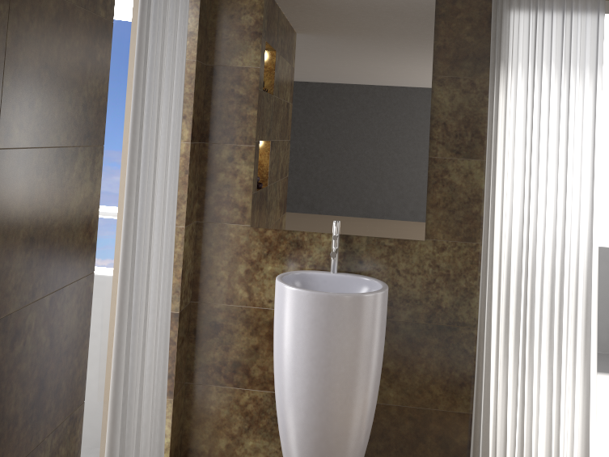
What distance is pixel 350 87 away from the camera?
10.1ft

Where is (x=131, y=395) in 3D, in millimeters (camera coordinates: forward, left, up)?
(2319, 544, -511)

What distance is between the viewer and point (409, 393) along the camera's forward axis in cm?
322

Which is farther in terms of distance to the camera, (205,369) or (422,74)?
(205,369)

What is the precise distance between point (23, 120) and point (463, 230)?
2.10 metres

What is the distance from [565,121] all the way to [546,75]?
211 mm

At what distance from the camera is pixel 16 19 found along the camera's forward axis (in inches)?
54.8

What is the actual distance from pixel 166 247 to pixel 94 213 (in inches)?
25.1

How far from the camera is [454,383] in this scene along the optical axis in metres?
3.20

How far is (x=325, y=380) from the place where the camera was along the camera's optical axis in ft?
9.17

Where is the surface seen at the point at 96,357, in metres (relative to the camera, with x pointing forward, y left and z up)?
(3.06, 0.87, -0.52)

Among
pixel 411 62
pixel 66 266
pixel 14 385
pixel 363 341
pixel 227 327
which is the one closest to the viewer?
pixel 14 385

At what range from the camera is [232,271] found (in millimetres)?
3225

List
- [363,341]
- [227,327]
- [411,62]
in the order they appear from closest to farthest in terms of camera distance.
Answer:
[363,341], [411,62], [227,327]

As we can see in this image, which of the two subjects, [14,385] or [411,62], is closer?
[14,385]

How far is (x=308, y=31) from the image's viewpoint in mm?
3049

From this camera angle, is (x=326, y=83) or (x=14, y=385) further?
(x=326, y=83)

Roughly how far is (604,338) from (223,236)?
3702mm

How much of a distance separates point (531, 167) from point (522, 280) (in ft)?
1.55

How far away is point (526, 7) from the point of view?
2.93 metres

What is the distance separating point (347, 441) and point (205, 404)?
746 mm

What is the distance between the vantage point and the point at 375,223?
3133 mm

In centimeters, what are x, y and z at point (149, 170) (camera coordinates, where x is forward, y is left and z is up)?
(227, 51, 19)
